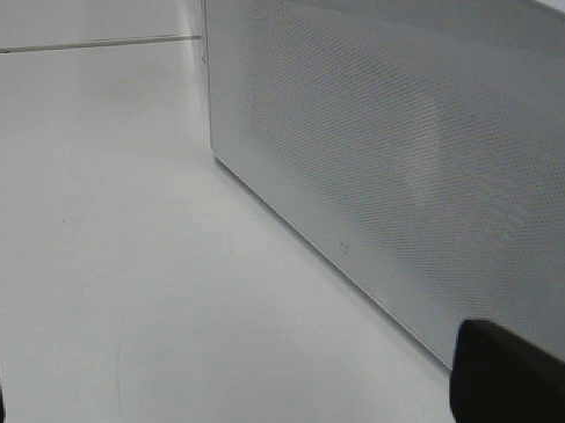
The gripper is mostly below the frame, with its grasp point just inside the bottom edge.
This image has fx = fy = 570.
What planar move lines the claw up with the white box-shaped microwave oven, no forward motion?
11.0 centimetres to the right and 2.1 centimetres up

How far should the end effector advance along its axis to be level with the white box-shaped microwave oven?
about 21.6 centimetres

